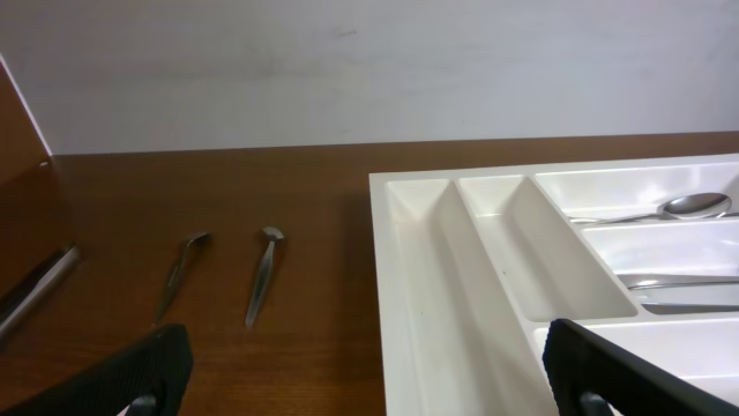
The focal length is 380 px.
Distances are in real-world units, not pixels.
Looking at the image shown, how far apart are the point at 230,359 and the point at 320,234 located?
167mm

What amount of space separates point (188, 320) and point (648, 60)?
2.285ft

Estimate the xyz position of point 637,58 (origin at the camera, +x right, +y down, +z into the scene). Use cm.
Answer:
(40.0, -22.6, 55.6)

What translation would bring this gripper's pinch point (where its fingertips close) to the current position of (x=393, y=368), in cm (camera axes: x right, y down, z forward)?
(1.4, 5.7, 11.9)

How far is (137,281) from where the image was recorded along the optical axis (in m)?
0.36

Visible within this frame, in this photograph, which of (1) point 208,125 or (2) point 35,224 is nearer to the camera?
(2) point 35,224

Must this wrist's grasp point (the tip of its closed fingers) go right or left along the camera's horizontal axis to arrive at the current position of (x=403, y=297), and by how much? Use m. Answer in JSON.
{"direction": "right", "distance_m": 0.024}

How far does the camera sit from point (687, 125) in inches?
23.79

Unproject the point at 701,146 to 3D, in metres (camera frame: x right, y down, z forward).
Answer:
(0.504, -0.096, 0.565)

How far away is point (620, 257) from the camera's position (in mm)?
350

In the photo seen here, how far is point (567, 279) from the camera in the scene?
1.056 ft

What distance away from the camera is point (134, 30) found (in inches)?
21.52

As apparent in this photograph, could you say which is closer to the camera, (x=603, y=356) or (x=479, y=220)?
(x=603, y=356)

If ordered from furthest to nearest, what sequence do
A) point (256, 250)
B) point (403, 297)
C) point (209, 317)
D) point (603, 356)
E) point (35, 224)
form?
point (35, 224) > point (256, 250) > point (209, 317) > point (403, 297) > point (603, 356)

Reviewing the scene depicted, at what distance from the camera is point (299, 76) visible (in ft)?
1.89

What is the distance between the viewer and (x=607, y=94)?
582mm

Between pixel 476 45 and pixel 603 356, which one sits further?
pixel 476 45

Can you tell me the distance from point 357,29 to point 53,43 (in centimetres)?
45.6

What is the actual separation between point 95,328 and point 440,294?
0.30 meters

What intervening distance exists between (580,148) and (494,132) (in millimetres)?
130

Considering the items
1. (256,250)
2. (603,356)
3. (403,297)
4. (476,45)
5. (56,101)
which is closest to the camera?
(603,356)

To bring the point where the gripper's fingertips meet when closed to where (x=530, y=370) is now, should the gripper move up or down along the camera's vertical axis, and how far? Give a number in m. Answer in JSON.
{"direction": "down", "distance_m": 0.065}

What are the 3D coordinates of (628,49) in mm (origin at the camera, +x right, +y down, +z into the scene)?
(382, -237, 549)

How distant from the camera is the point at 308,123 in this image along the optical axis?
609 mm

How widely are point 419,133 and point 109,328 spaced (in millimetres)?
483

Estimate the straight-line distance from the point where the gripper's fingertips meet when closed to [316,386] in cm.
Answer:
19.5

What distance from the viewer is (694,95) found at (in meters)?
0.58
